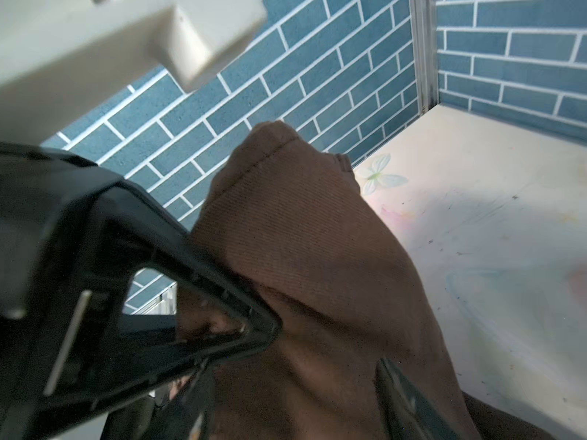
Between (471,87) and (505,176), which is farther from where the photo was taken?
(471,87)

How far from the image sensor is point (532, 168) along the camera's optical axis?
401mm

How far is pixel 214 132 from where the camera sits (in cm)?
46.0

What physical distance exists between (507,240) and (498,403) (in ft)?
0.66

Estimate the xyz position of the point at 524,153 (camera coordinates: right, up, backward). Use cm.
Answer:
(38.7, 10.5, -42.3)

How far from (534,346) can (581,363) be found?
0.117 ft

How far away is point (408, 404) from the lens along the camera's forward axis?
0.07m

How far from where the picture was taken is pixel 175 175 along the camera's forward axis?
0.47 meters

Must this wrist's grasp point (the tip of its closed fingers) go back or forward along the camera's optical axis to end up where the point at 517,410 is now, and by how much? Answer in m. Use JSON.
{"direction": "forward", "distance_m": 0.160}

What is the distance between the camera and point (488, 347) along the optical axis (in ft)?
0.96

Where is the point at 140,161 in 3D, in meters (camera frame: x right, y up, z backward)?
(-0.273, 0.097, -0.440)

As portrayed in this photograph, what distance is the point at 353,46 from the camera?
47.1 cm

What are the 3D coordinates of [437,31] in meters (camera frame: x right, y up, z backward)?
(0.294, 0.360, -0.520)

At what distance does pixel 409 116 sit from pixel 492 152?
207mm

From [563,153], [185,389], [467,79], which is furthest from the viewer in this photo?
[467,79]

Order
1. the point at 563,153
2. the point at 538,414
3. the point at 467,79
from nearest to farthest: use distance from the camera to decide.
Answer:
the point at 538,414 < the point at 563,153 < the point at 467,79

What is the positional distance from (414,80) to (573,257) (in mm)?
418

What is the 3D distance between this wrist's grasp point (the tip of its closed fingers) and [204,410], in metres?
0.03

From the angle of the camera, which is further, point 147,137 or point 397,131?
point 397,131

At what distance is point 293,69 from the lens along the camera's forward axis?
0.45 metres

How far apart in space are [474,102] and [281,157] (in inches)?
25.14

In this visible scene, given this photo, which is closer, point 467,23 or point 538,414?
point 538,414

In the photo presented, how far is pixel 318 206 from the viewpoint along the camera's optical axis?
0.338 ft

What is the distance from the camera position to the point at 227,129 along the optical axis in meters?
0.47

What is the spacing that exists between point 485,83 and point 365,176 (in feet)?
0.94

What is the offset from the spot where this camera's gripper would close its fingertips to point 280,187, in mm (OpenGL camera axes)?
(-3, 65, -7)

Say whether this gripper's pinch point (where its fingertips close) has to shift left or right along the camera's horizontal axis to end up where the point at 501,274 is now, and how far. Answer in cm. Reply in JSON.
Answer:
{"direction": "right", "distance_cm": 28.0}
